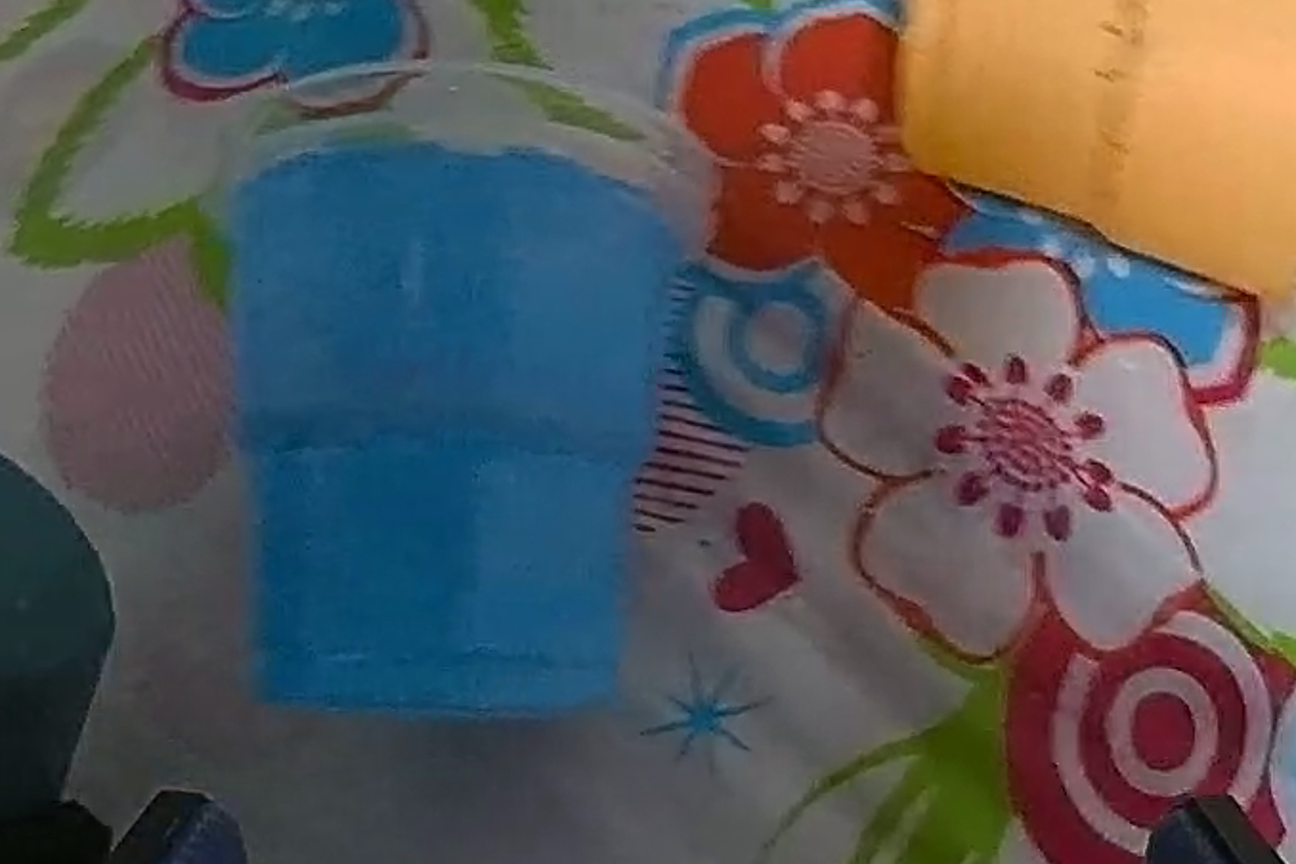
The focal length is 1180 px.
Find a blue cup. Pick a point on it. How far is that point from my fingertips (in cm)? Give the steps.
Where the fingertips would meet: at (701, 804), depth ≈ 12.9 cm
Blue cup: at (463, 247), depth ≈ 14.2 cm
Forward = object depth - fingertip depth = 14.2 - 12.9 = 1.3 cm
Right of the fingertips ≈ -2.9 cm
Down from the fingertips ≈ -6.5 cm
Straight-line distance = sqrt(forward^2 + right^2 + down^2) = sqrt(1.3^2 + (-2.9)^2 + (-6.5)^2) = 7.2 cm
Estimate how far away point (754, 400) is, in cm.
20.2
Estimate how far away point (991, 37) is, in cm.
16.7
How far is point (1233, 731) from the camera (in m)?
0.178
